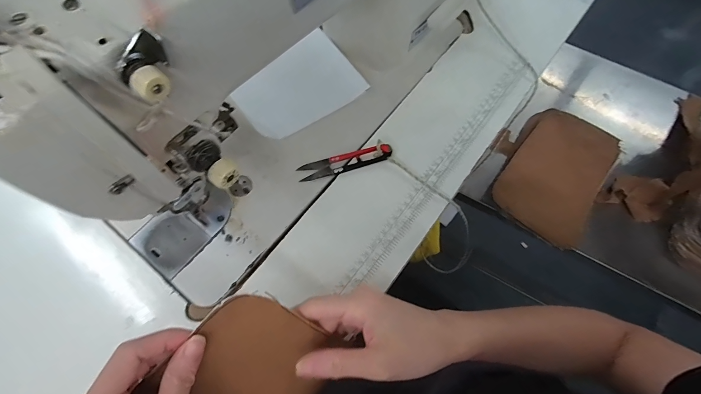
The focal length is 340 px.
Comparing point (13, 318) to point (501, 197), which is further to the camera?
point (501, 197)

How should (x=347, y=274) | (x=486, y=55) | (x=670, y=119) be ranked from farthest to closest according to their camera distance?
1. (x=670, y=119)
2. (x=486, y=55)
3. (x=347, y=274)

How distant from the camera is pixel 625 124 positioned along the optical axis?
0.71 meters

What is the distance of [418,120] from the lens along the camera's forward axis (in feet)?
1.28

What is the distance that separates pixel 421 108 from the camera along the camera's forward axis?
1.296 ft

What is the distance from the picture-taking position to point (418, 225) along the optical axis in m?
0.35

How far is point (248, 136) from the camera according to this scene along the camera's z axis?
375mm

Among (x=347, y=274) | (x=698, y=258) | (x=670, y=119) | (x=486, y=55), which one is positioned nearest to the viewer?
(x=347, y=274)

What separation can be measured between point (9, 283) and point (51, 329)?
0.08 m

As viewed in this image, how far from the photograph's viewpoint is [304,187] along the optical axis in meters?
0.36

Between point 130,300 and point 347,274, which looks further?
point 130,300

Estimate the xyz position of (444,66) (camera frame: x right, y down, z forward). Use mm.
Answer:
(117, -162, 417)

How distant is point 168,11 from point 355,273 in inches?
9.86

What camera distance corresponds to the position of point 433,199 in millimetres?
355

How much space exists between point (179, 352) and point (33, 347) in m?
0.39

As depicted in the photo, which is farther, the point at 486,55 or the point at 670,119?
the point at 670,119

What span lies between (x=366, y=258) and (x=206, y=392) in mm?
170

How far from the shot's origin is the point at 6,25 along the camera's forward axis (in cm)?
15.0

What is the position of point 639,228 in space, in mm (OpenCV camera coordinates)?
(527, 57, 612)

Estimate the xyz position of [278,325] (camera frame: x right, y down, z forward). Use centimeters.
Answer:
(-5.2, 9.4, 24.4)

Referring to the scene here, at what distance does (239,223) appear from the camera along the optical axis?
34.6 centimetres

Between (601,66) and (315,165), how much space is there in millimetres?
748
